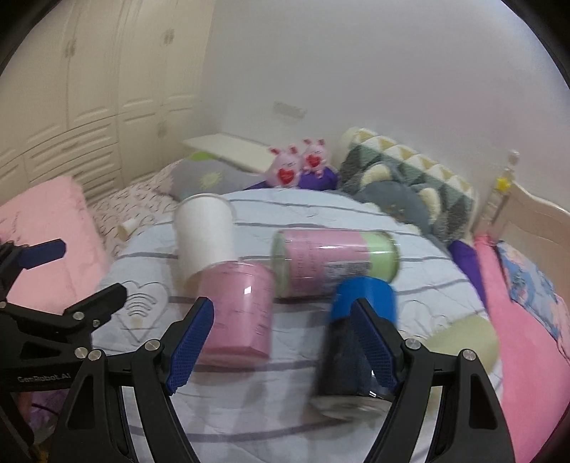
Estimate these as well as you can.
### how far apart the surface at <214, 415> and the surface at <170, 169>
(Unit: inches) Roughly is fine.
57 in

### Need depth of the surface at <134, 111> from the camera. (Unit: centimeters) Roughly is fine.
113 cm

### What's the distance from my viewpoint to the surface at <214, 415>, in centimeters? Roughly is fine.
12 cm

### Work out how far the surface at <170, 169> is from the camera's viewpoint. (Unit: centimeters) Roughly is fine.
124 cm

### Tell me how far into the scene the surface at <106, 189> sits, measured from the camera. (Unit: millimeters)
1274 mm

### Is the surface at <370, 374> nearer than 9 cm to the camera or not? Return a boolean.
false

